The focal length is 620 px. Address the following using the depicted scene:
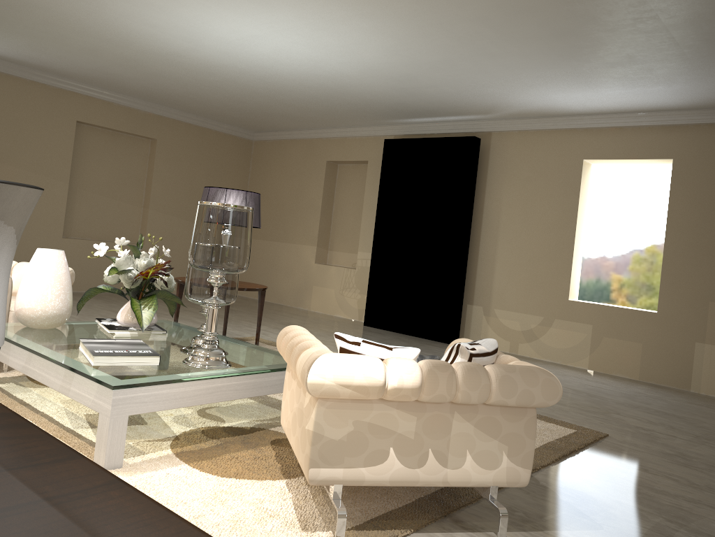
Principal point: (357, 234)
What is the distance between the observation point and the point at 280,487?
215cm

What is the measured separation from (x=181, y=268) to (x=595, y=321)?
17.0 feet

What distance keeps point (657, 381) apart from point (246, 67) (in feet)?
14.8

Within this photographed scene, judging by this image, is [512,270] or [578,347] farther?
[512,270]

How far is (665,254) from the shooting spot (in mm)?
5339

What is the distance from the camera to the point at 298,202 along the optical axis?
8.26m

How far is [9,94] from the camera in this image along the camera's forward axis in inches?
253

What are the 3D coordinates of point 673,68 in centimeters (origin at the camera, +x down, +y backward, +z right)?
(-116, -433, 221)

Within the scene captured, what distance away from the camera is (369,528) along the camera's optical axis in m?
1.93

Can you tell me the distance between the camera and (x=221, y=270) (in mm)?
2534

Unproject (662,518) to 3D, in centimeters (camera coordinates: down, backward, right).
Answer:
(106, -231, 114)

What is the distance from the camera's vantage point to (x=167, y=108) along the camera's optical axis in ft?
25.7

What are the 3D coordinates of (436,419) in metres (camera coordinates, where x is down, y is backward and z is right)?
(0.57, -1.93, 0.25)

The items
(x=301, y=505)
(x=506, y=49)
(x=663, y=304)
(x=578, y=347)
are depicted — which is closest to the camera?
(x=301, y=505)

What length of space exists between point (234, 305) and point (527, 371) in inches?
237

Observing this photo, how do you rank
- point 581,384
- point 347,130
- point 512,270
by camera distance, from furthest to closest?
point 347,130
point 512,270
point 581,384

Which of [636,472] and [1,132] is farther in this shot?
[1,132]

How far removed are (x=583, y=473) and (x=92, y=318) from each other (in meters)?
4.27

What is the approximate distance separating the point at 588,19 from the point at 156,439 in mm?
3238

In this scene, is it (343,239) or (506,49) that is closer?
(506,49)

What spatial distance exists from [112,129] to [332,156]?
268cm

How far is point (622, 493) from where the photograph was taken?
253 cm

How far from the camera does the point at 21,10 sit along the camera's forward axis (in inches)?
184
